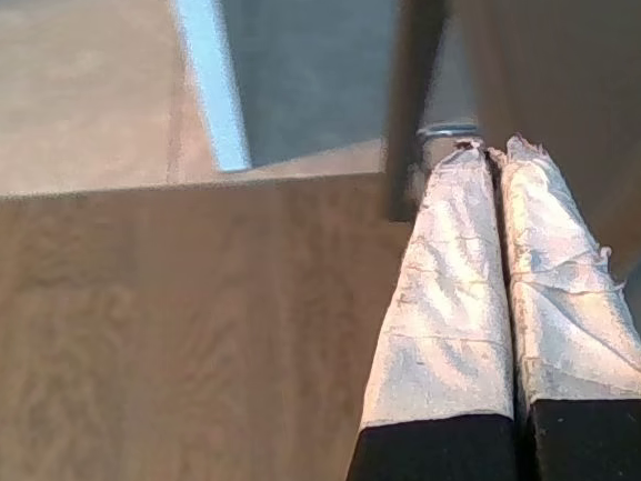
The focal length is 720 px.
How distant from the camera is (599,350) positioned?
82mm

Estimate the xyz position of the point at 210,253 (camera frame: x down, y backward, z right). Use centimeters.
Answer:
(1.5, -92.7, -13.2)

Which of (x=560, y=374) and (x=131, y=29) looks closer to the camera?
(x=560, y=374)

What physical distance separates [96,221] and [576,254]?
0.91 metres

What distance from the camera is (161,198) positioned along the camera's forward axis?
0.97 metres

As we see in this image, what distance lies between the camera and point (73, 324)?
2.909 feet

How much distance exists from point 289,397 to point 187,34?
0.41m

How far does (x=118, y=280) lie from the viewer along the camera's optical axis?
0.91 metres

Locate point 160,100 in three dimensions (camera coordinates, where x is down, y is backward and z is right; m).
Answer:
(-0.199, -1.050, -0.220)

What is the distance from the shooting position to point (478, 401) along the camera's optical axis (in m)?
0.08

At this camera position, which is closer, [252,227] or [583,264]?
[583,264]

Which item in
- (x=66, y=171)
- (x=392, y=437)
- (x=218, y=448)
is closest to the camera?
(x=392, y=437)

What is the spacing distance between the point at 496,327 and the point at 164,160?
94.4cm

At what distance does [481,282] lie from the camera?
0.09 meters

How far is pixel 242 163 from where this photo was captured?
3.183ft

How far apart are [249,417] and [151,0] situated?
0.68 metres

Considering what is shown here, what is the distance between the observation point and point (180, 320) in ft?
2.90

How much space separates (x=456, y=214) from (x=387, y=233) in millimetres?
829

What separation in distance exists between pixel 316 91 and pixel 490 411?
1.00 m

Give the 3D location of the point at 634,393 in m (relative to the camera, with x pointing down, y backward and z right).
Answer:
(0.017, -0.077, 0.035)

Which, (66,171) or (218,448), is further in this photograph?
(66,171)

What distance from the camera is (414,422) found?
0.258ft

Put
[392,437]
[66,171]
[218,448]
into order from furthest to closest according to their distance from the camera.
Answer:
[66,171] > [218,448] > [392,437]
